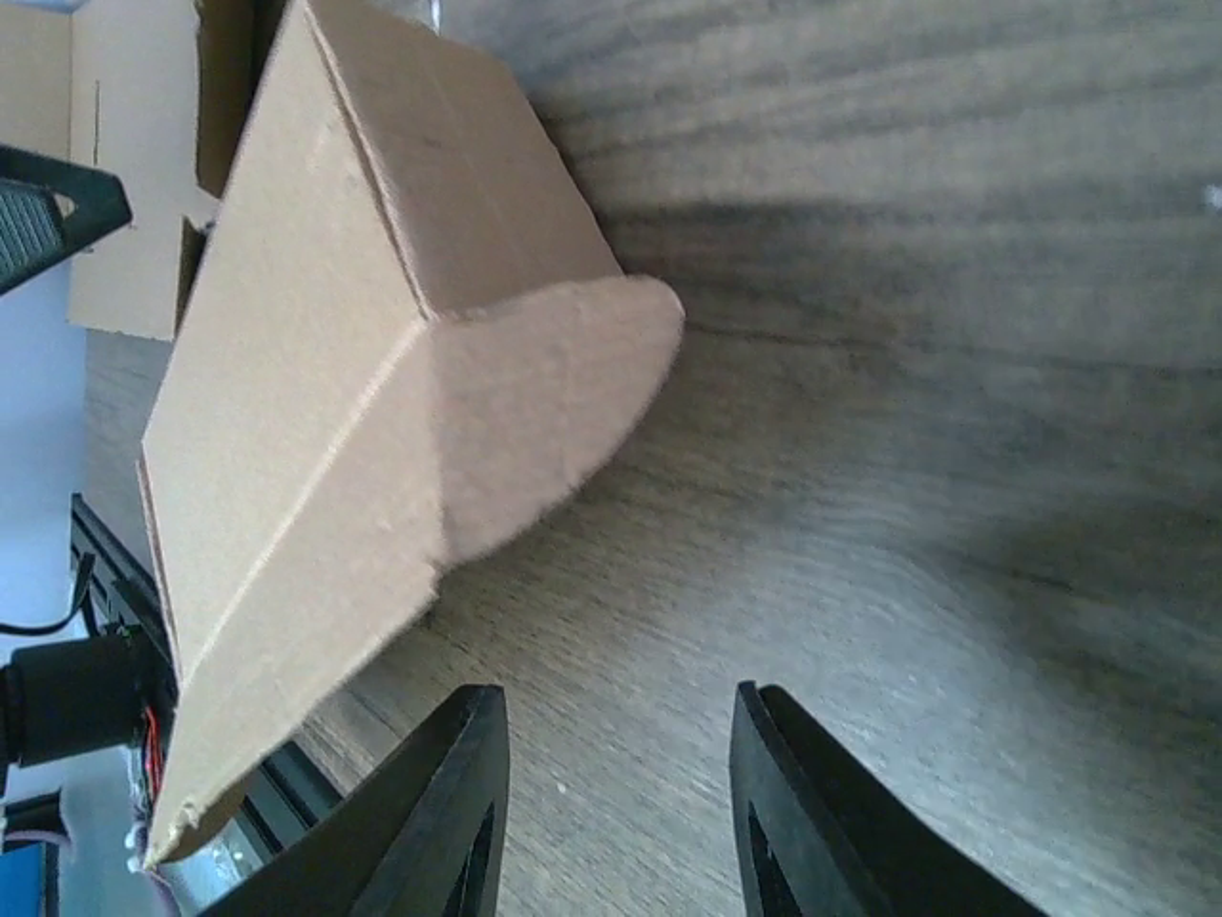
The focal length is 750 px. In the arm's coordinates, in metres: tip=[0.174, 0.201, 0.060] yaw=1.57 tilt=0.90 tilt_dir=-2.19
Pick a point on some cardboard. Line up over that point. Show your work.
Cardboard: at (417, 348)
Going straight down, the gripper lands at: (825, 662)
Gap right in the picture: about -0.036 m
Gap up in the picture: about 0.052 m
Picture right, in the arm's axes = (cos(yaw), sin(yaw)) = (cos(1.57), sin(1.57)) = (0.001, 1.000)
Picture up, in the arm's axes = (-sin(yaw), cos(yaw)) = (-1.000, 0.001)
Move = gap right * picture right + gap up * picture up = -0.036 * (0.001, 1.000) + 0.052 * (-1.000, 0.001) = (-0.052, -0.036) m
Target = tip + move = (0.174, 0.201) + (-0.052, -0.036) = (0.122, 0.165) m
Distance to move = sqrt((-0.052)^2 + (-0.036)^2) = 0.063 m
Lined up to begin with (within 0.02 m)? 0.063 >= 0.02, so no
